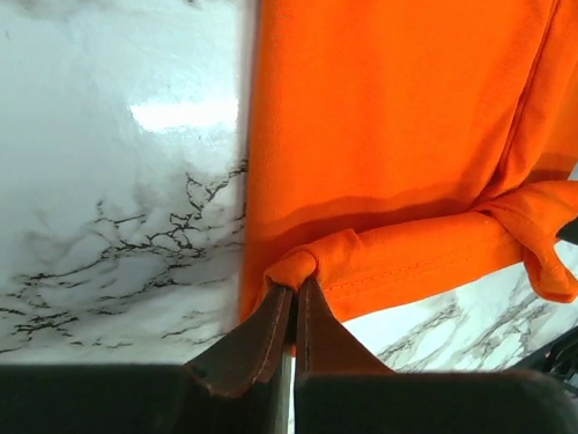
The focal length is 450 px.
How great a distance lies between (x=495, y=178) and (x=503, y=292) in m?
0.122

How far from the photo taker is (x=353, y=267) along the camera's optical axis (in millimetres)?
162

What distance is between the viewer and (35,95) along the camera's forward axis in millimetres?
103

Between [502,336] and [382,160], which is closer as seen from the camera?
[382,160]

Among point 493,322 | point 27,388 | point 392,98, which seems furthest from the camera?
point 493,322

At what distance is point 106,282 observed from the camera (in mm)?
134

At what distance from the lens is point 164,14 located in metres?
0.110

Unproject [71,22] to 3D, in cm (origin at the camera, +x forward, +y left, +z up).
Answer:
(10.1, 4.6, 4.1)

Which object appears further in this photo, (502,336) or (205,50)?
(502,336)

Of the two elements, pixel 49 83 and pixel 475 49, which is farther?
pixel 475 49

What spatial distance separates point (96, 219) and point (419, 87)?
115 millimetres

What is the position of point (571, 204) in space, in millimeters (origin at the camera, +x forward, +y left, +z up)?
(224, -146, 7)

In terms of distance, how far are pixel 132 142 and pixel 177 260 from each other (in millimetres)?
41

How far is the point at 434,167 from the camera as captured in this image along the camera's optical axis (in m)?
0.187

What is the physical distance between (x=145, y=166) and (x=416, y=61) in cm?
9.7

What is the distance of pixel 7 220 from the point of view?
112 millimetres

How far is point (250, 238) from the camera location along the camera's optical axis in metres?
0.153

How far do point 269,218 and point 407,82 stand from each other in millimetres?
67

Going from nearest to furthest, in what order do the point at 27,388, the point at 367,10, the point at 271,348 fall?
the point at 27,388
the point at 271,348
the point at 367,10

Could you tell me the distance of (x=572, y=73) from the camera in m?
0.206

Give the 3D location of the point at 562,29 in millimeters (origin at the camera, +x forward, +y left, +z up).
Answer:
(176, -110, 75)

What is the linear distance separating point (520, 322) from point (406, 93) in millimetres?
273

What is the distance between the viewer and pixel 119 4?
0.340 feet
